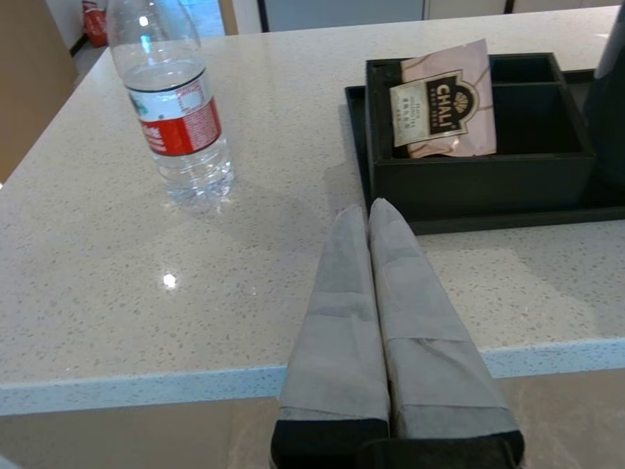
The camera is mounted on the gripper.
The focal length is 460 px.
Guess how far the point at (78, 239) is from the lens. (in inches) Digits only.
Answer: 15.7
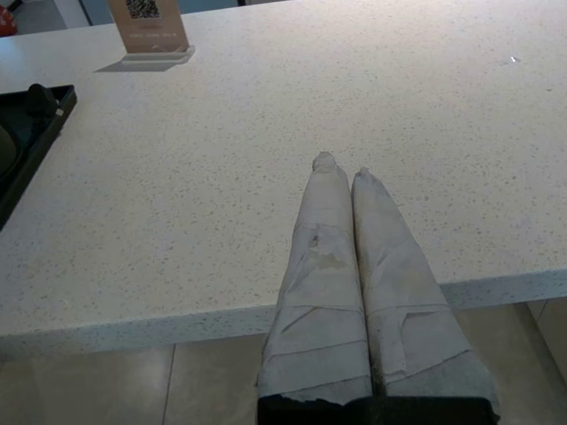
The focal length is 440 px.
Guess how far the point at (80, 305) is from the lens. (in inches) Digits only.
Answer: 13.3
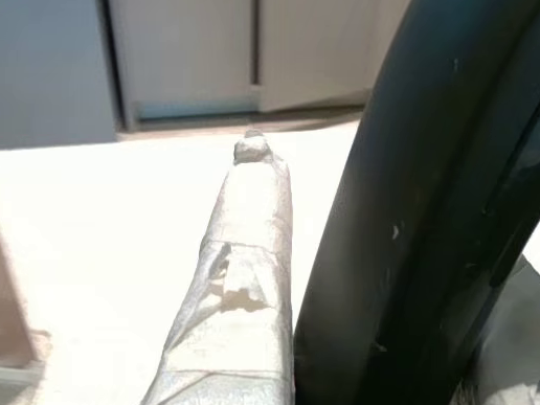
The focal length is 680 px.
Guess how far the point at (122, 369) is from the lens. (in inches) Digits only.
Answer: 11.9
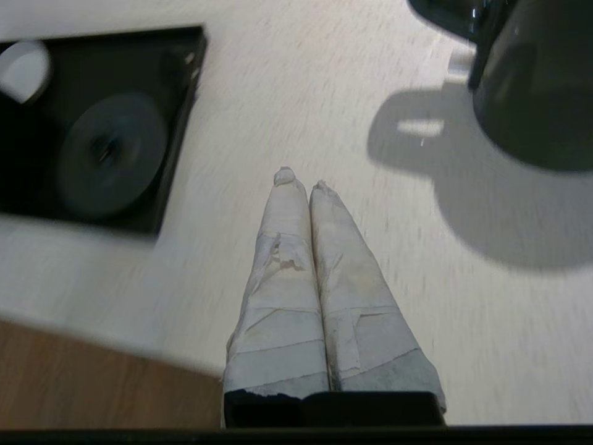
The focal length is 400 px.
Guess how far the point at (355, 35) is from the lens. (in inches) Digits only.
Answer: 15.6
